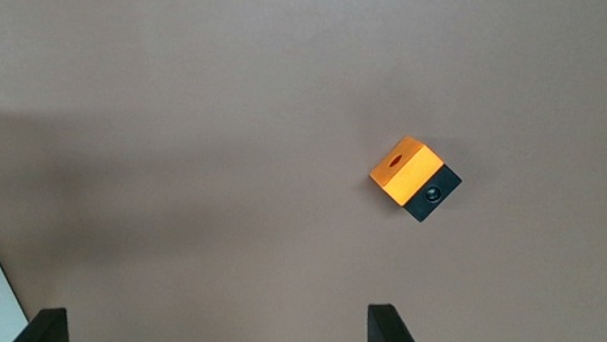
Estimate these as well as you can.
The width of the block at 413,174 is 8.6 centimeters.
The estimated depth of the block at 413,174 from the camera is 59.1 centimeters.
